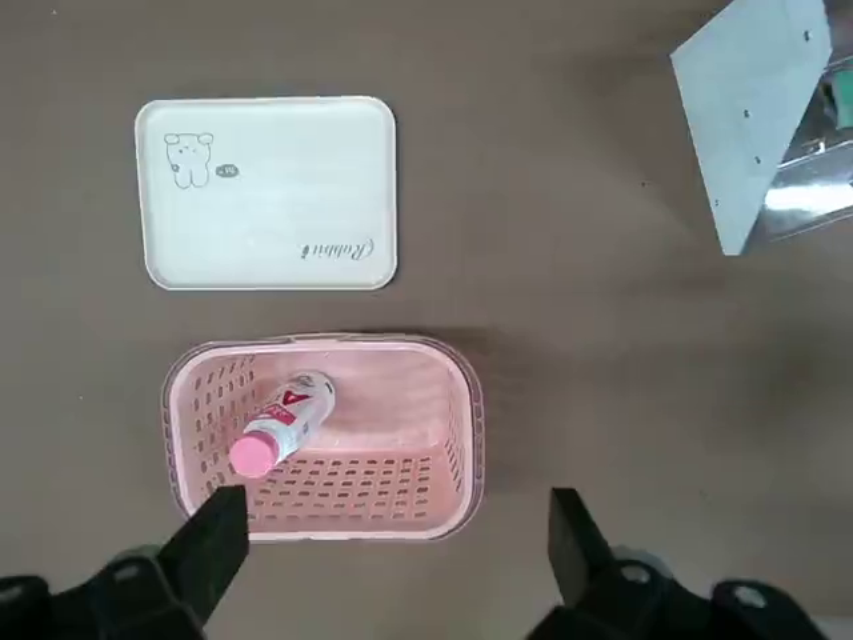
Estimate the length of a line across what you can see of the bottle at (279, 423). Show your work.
Real span ≈ 5.2 cm
Edges: (263, 408), (302, 444)
Apparent span = √((302 - 263)² + (444 - 408)²) = 53 px
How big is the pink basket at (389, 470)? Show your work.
Real span ≈ 29.9 cm
Edges: (166, 439), (483, 436)
Apparent span = √((483 - 166)² + (439 - 436)²) = 317 px
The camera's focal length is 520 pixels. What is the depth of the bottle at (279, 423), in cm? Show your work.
Distance from the camera = focal length · real span / apparent span = 520 · 5.2 / 53 = 51.0 cm
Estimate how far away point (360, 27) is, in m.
0.587
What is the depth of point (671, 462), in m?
0.649
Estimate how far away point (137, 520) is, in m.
0.688
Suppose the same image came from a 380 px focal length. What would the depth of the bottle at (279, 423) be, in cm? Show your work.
Distance from the camera = focal length · real span / apparent span = 380 · 5.2 / 53 = 37.3 cm
